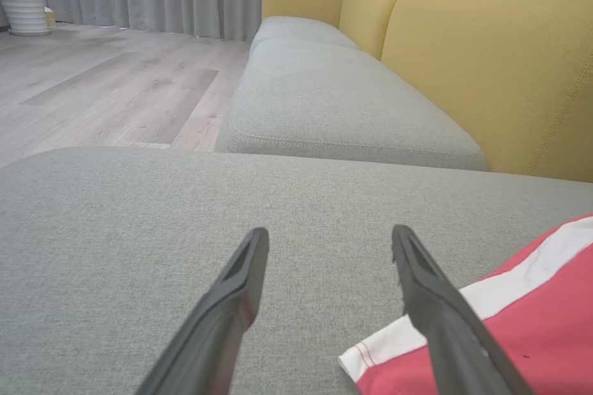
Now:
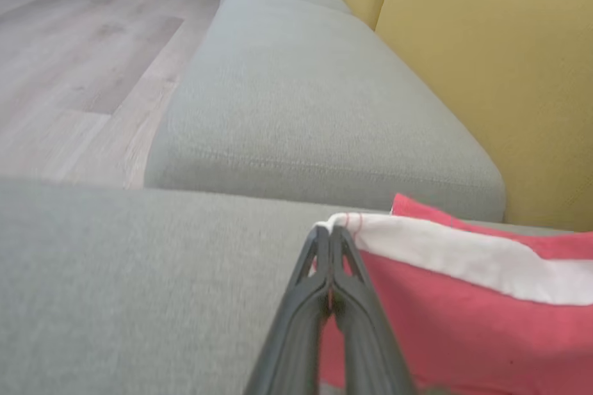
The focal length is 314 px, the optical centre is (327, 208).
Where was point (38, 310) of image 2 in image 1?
[189, 182]
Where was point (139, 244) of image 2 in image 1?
[231, 163]
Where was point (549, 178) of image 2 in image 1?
[517, 144]
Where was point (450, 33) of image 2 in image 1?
[437, 51]
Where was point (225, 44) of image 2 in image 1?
[261, 75]
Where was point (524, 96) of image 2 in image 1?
[493, 88]
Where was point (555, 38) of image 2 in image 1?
[509, 41]
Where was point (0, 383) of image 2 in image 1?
[180, 201]
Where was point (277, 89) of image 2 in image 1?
[302, 98]
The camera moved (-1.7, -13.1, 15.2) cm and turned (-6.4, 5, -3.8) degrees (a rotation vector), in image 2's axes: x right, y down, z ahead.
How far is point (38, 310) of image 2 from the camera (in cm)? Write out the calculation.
In image 1: (189, 182)
Lens distortion: too large to triangulate
Estimated depth ~ 16.3 cm
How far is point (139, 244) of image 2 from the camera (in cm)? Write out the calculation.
In image 1: (231, 163)
Lens distortion: small
Corrected for the turn = (231, 163) rotated by (6.4, -5, 3.8) degrees = (202, 117)
Disparity in y = 117 - 244 = -127 px
Pixels from centre = 117 - 208 = -91 px
Depth = (focal length * move down - pixels from centre * move ahead) / disparity = (314 * (-13.1) - (-91) * 15.2) / (-127) = (-4113.4 - (-1383.2)) / (-127) = -2730.2 / (-127) = 21.5 cm
